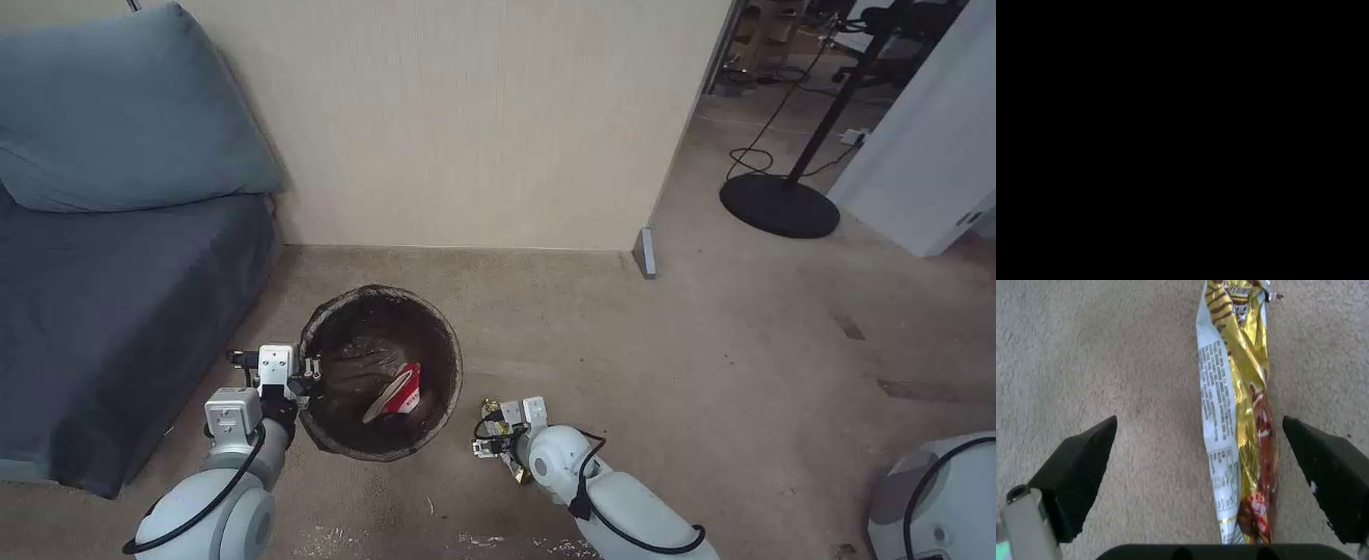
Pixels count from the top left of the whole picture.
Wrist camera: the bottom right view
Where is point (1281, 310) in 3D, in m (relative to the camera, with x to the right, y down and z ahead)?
(0.083, -0.069, 0.160)

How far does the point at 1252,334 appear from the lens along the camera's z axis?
126 millimetres

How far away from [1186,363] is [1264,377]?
76 millimetres

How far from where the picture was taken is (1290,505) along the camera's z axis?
0.150m

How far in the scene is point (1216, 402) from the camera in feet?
0.477

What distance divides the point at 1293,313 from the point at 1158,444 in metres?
0.144

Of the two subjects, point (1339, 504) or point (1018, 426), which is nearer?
point (1339, 504)

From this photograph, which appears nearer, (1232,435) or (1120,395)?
(1232,435)

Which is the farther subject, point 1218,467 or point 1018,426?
point 1018,426

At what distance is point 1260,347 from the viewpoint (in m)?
0.124

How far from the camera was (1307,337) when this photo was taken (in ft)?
0.509

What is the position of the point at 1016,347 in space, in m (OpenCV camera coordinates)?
(-0.186, -0.060, 0.212)

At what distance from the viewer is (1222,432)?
0.143 m

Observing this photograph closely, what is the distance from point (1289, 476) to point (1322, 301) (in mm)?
110

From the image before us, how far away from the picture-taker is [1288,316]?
0.521 ft

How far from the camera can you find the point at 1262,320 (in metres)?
0.125

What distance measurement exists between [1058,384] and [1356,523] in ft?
0.790
